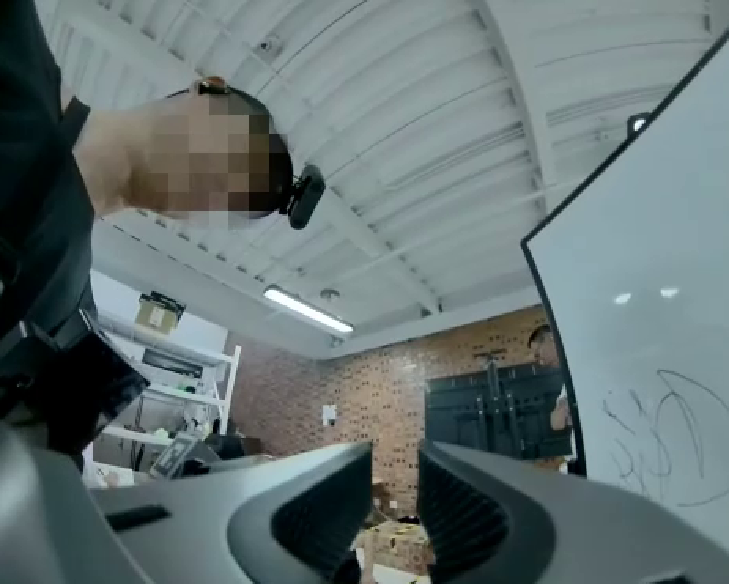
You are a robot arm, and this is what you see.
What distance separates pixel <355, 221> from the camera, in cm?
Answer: 201.9 centimeters
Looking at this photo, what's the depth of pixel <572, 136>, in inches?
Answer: 47.1 inches
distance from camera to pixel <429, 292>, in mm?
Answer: 2886 millimeters
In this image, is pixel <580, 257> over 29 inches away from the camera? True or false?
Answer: false
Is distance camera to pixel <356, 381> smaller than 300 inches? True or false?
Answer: true
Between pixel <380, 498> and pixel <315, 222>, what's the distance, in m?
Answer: 3.146 meters
